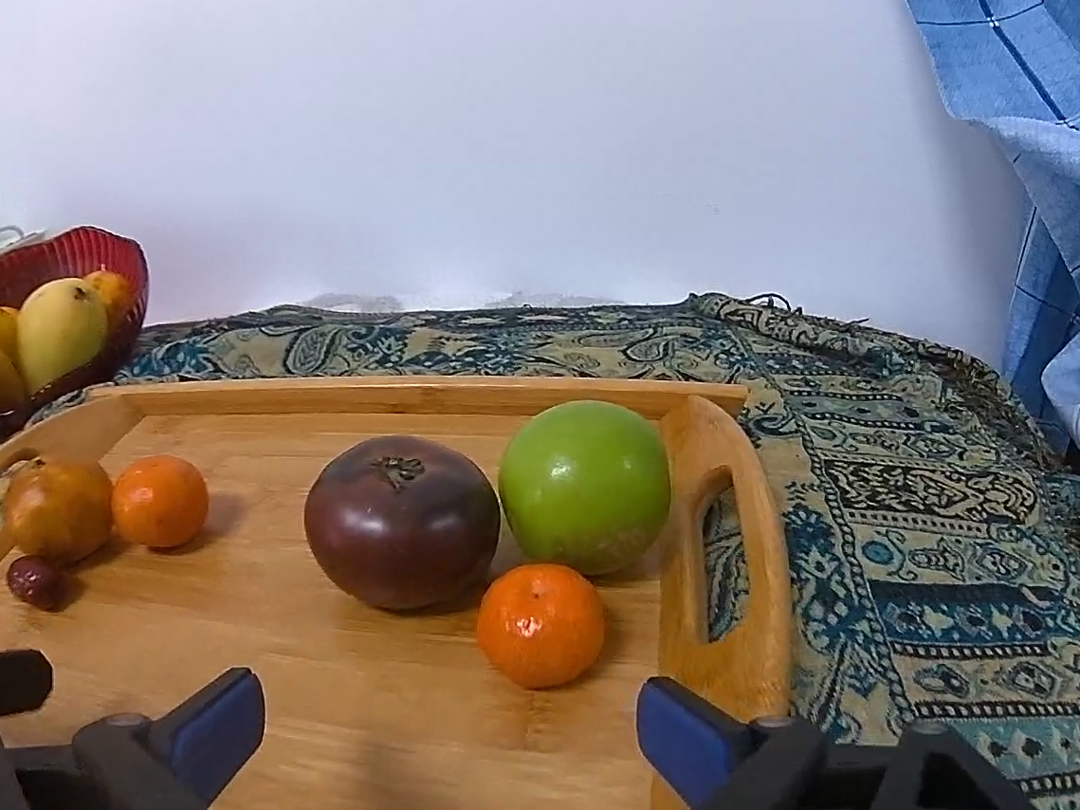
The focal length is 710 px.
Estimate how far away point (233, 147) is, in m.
0.59
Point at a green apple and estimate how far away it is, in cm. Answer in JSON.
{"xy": [584, 476], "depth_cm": 21.5}
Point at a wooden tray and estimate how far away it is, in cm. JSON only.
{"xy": [400, 755], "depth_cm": 19.3}
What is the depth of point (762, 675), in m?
0.16
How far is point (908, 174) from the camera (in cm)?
46.5
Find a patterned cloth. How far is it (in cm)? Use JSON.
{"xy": [963, 583], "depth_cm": 22.6}
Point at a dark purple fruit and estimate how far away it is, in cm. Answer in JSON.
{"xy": [400, 519], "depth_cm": 21.9}
